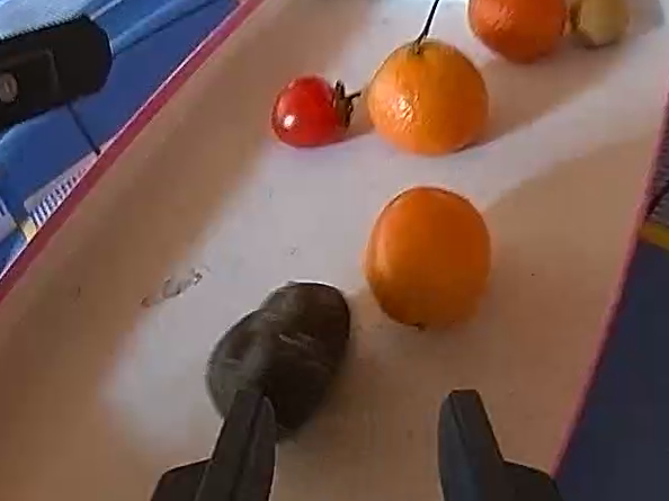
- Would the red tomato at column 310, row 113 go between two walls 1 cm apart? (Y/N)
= N
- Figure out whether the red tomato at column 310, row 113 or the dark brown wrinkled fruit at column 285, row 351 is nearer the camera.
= dark brown wrinkled fruit
